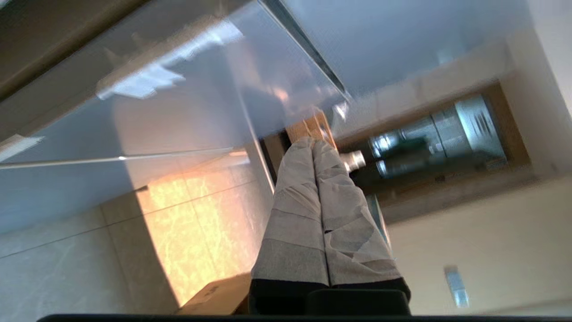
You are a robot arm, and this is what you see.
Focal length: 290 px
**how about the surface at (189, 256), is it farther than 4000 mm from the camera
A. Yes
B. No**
B

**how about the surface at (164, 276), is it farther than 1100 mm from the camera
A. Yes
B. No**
A

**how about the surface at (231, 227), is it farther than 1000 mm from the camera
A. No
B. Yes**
B

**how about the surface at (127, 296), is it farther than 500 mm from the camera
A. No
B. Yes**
B

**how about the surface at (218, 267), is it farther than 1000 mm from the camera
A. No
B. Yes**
B

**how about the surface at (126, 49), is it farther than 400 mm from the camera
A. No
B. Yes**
A

